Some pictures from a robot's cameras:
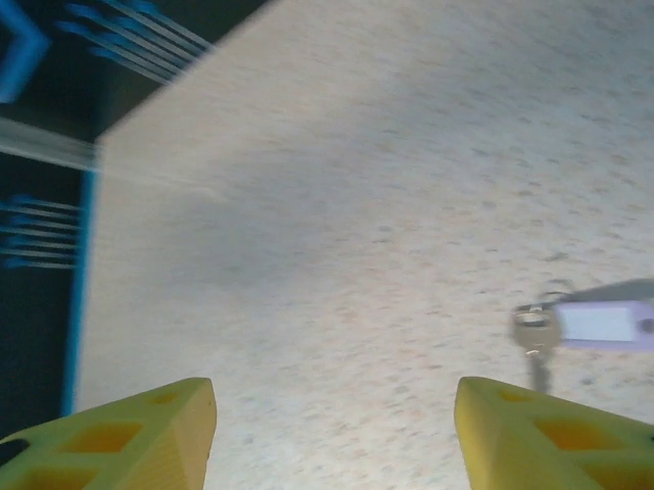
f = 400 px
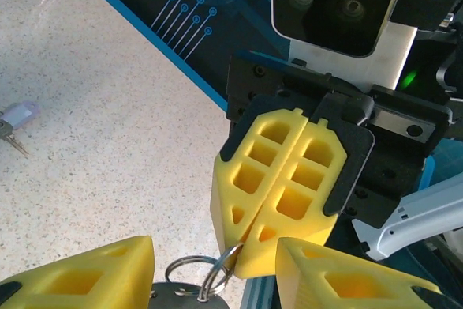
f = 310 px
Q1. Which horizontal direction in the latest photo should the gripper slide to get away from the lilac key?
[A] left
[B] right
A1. [B]

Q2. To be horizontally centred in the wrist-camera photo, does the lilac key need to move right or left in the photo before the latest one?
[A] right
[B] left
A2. [B]

